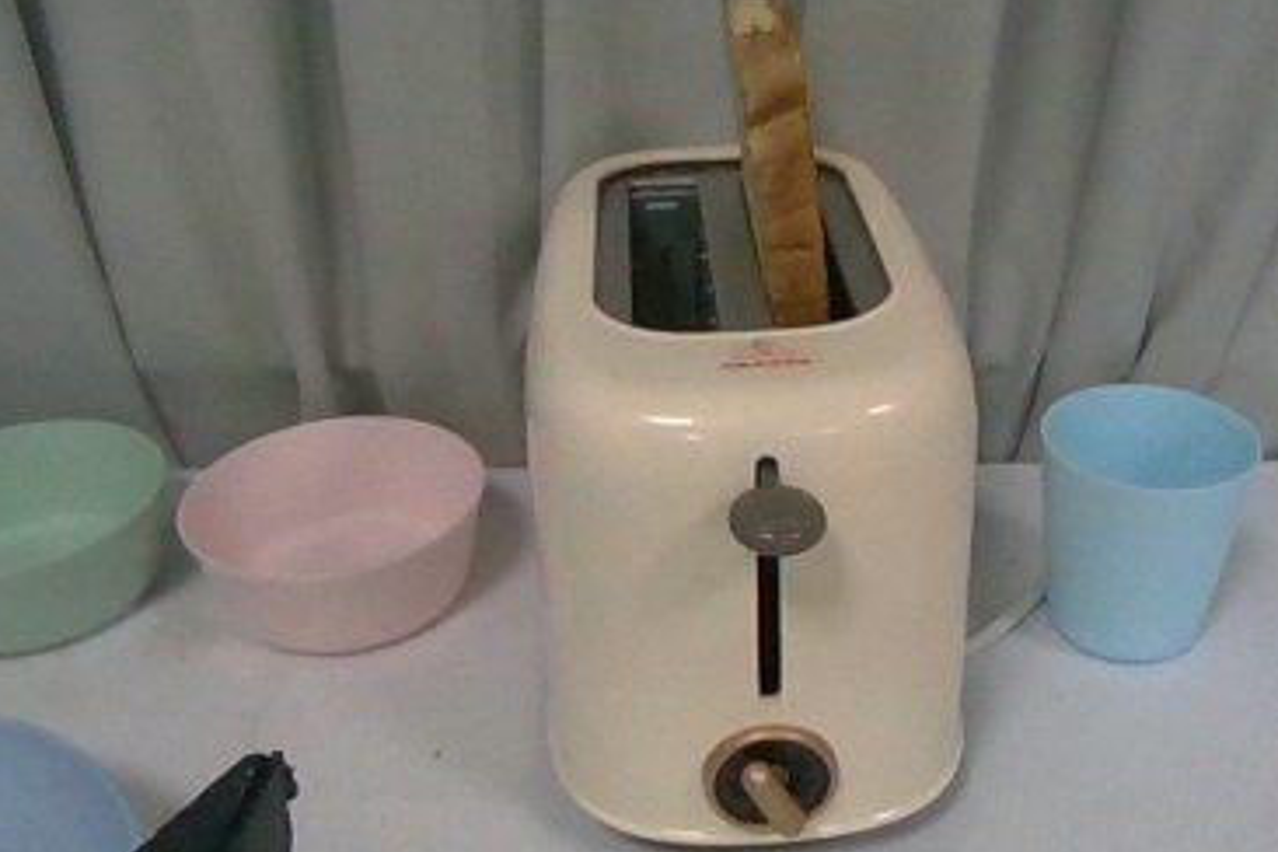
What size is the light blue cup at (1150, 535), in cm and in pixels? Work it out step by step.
True size: about 10.2 cm
Endpoints: (1150, 385), (1150, 661)
Apparent size = 661 - 385 = 276 px
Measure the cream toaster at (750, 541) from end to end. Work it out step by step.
True size: about 18.7 cm
Endpoints: (750, 242), (750, 843)
Apparent size = 843 - 242 = 601 px
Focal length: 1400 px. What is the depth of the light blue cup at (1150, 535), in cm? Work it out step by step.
Depth = focal length * true size / apparent size = 1400 * 10.2 / 276 = 51.7 cm
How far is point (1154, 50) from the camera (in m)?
0.498
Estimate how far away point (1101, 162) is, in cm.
52.8
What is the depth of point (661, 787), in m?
0.405
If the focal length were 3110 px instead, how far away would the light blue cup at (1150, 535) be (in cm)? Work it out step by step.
Depth = focal length * true size / apparent size = 3110 * 10.2 / 276 = 114.9 cm
